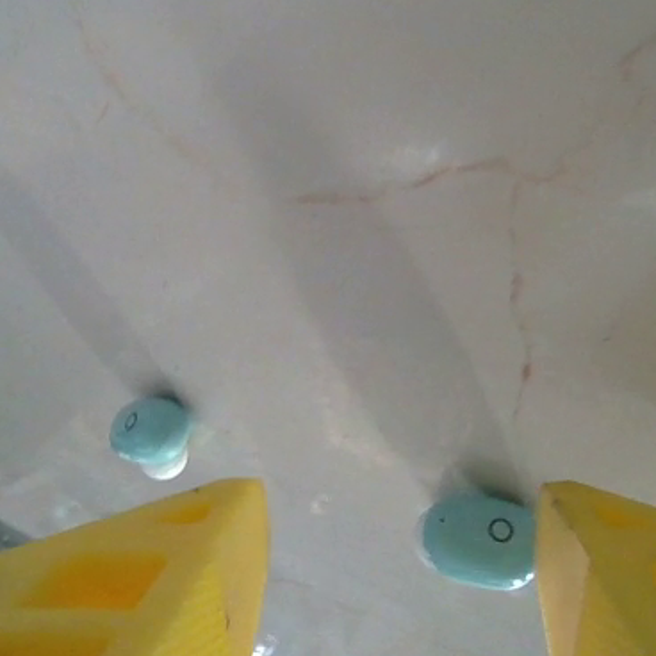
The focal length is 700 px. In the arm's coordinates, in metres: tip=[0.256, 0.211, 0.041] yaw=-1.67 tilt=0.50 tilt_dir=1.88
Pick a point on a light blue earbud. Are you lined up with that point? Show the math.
Light blue earbud: pixel (152, 426)
Spot straight below the gripper: (478, 378)
Error right in the picture ≈ -0.074 m
Error up in the picture ≈ -0.046 m
Picture right, in the arm's axes = (cos(yaw), sin(yaw)) = (cos(-1.67), sin(-1.67)) = (-0.099, -0.995)
Picture up, in the arm's axes = (-sin(yaw), cos(yaw)) = (0.995, -0.099)
Move = error right × picture right + error up × picture up = -0.074 × (-0.099, -0.995) + (-0.046) × (0.995, -0.099) = (-0.038, 0.078) m
Goal = tip + move = (0.256, 0.211) + (-0.038, 0.078) = (0.218, 0.289) m
Length of the move = √((-0.038)² + 0.078²) = 0.087 m
Lined up (within 0.02 m)? 0.087 ≥ 0.02, so no
